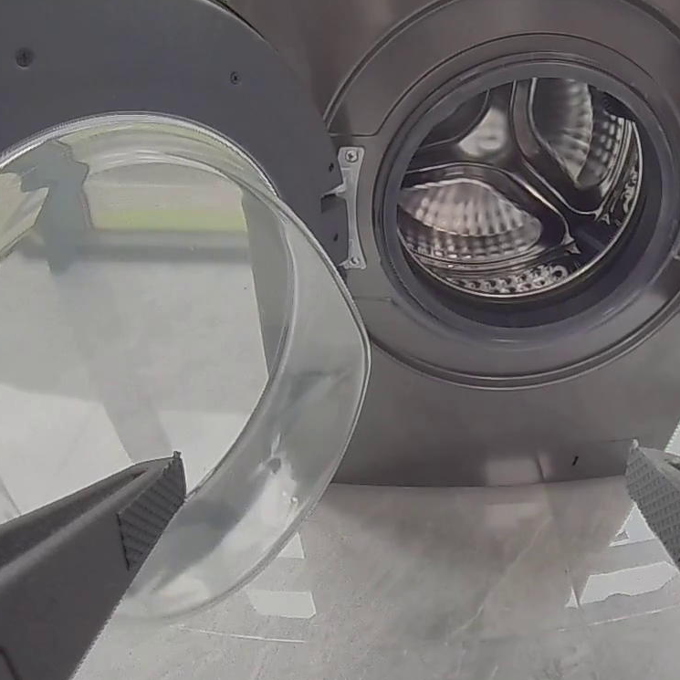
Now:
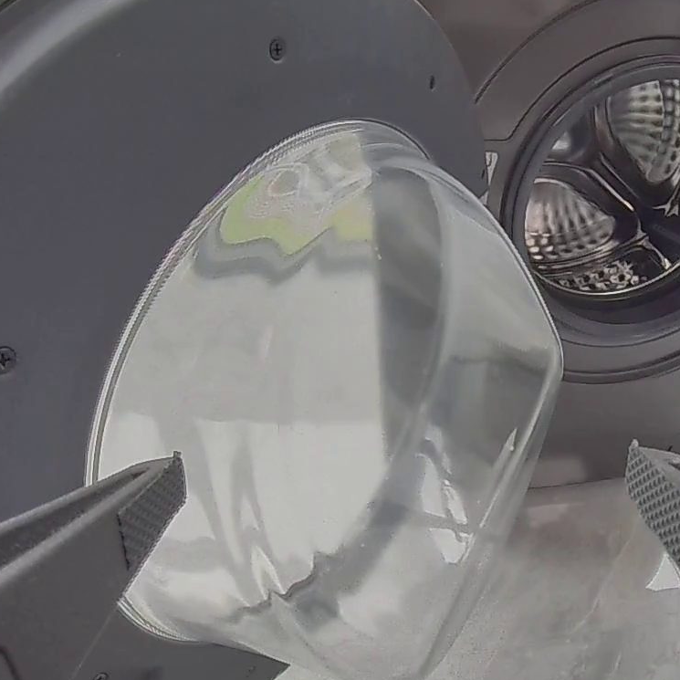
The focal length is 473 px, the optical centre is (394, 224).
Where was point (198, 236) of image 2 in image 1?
out of view
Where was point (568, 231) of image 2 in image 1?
[498, 233]
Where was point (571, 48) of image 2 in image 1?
[438, 44]
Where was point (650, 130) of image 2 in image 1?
[574, 132]
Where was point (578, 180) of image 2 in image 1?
[498, 181]
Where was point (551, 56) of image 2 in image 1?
[417, 52]
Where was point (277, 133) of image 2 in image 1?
[32, 126]
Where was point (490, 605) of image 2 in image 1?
[374, 599]
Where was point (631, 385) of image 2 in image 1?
[526, 390]
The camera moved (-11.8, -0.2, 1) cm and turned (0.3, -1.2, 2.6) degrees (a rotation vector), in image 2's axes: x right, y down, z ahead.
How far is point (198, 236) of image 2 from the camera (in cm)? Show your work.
Same point in image 1: out of view, so can't triangulate
Estimated depth: about 15.0 cm
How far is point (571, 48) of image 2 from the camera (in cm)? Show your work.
Same point in image 1: (438, 44)
Lens distortion: too large to triangulate
Estimated depth: about 39.3 cm
